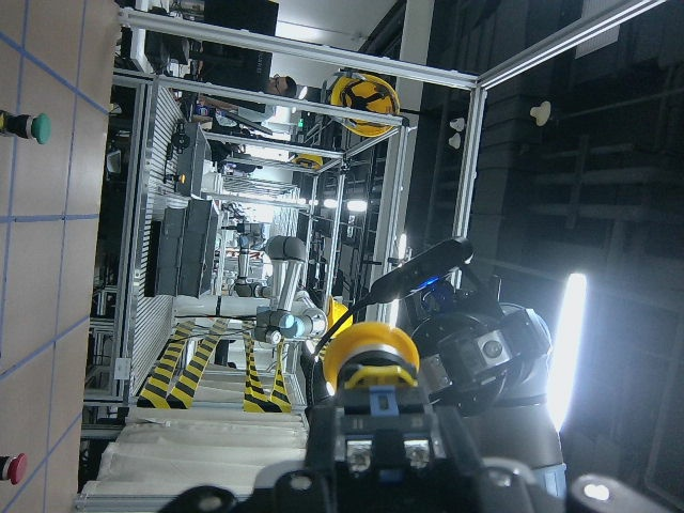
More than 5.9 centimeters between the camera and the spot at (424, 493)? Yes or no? Yes.
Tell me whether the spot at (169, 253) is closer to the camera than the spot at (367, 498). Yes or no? No.
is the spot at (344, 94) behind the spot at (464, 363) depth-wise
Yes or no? Yes.
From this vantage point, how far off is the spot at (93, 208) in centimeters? 112.4 centimeters.
